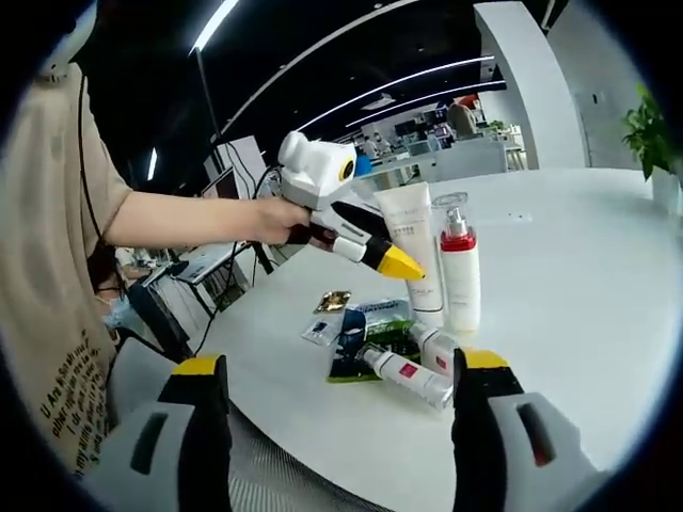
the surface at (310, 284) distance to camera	53.6 cm
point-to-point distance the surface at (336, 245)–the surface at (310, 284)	32.6 cm
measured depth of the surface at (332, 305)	41.5 cm
